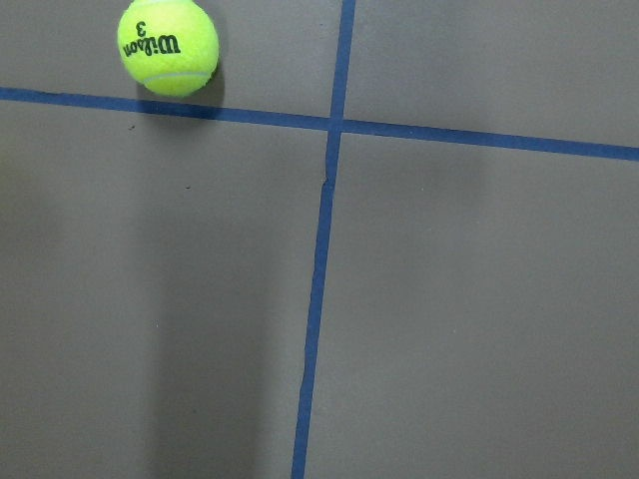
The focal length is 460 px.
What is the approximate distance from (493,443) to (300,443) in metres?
0.150

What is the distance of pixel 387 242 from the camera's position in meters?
0.357

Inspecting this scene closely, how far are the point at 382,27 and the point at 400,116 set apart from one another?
0.227 ft

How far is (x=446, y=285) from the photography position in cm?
35.6

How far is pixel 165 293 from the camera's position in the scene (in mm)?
365

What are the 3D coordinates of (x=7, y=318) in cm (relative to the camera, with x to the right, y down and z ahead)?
(-25.2, 6.5, 37.1)

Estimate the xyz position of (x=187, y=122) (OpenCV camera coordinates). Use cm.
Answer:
(-10.5, -9.1, 36.2)

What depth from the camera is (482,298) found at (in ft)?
1.164

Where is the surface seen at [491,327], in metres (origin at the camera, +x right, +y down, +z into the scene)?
(0.131, 0.069, 0.355)

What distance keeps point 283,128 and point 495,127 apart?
16.3cm

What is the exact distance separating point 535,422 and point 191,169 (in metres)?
0.332

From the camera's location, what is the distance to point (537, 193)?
0.352 m

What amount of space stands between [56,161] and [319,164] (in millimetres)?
209

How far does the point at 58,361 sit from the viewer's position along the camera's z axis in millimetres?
370

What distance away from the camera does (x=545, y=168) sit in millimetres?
351

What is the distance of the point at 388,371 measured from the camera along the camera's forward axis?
359 mm

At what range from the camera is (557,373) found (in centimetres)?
35.4

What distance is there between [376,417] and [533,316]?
144 millimetres
